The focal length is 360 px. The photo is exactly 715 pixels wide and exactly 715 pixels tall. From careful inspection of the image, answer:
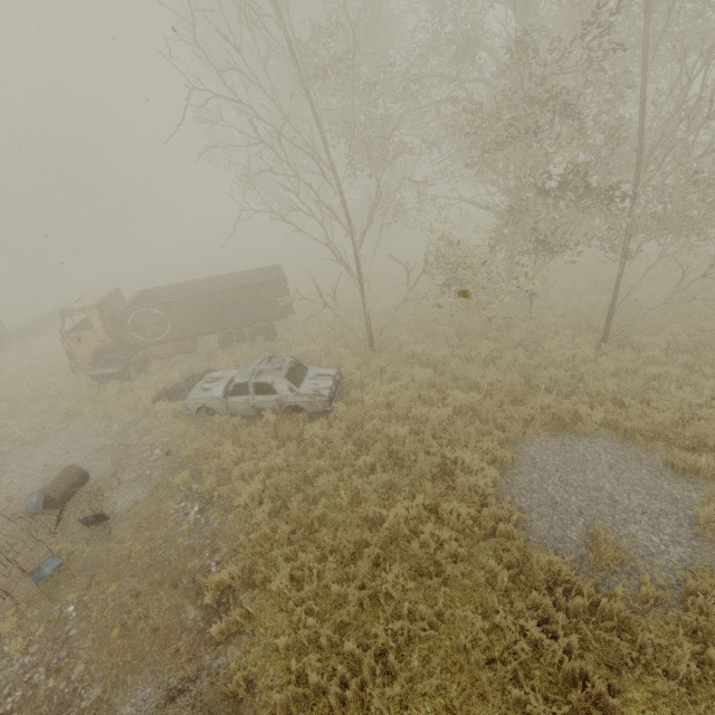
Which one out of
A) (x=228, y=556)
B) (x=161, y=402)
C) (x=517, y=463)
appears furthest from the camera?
(x=161, y=402)

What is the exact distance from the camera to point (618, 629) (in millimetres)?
4734

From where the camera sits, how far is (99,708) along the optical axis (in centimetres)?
471

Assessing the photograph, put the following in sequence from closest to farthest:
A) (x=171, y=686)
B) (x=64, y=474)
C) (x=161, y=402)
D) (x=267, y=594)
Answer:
1. (x=171, y=686)
2. (x=267, y=594)
3. (x=64, y=474)
4. (x=161, y=402)

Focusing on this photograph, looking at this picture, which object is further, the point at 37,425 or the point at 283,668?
the point at 37,425

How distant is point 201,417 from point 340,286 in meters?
11.1

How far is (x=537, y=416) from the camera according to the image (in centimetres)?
830

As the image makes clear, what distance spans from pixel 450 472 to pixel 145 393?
9727 millimetres

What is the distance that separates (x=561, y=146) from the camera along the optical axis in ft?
26.4

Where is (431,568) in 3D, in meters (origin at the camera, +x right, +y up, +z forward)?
(1.09, -3.09, 5.25)

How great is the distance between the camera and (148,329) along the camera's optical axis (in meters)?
12.9

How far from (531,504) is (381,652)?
3.58 metres

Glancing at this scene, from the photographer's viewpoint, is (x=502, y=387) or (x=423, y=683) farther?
(x=502, y=387)

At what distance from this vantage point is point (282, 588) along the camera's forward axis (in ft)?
18.6

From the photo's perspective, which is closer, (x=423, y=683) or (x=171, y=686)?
(x=423, y=683)

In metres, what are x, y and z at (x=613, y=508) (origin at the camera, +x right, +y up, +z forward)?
(4.49, -2.65, 6.26)

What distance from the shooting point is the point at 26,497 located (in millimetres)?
8453

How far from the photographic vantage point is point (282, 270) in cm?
1448

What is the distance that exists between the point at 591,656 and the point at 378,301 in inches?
521

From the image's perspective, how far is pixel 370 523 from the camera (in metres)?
6.64

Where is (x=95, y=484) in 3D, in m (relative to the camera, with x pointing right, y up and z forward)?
(-6.27, -3.03, 8.55)
